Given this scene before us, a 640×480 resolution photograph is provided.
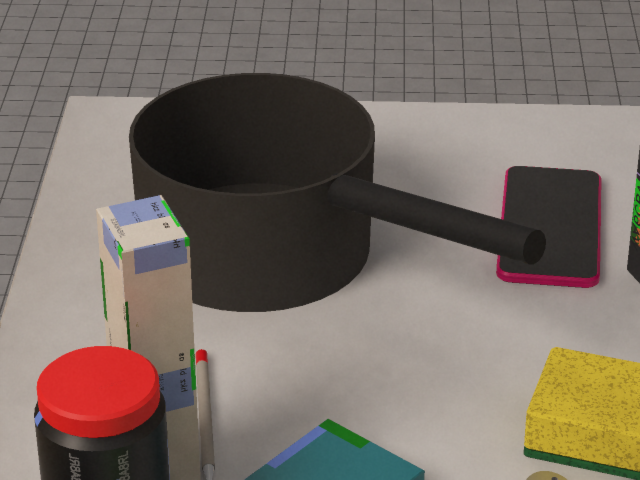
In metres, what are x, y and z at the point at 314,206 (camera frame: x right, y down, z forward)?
(-0.004, -0.022, 1.267)

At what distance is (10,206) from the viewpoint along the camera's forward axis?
10.301ft

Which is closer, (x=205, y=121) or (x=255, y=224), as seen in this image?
(x=255, y=224)

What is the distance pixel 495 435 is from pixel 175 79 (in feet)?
7.81

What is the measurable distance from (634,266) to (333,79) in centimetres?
220.4

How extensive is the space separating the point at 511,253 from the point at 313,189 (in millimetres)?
161

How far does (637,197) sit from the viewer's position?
4.285 ft

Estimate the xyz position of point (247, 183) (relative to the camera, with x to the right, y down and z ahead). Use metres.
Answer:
(-0.054, -0.042, 1.435)

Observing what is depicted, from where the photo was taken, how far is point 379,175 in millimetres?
1452

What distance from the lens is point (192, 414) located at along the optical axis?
110.7cm

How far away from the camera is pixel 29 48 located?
11.838ft

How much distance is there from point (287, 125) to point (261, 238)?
16.2 centimetres

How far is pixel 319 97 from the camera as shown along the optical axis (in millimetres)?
1381

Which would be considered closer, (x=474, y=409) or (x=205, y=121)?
(x=474, y=409)

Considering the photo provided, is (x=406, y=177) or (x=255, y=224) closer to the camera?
(x=255, y=224)

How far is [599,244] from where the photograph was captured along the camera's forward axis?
1359 mm

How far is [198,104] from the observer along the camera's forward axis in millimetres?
1387
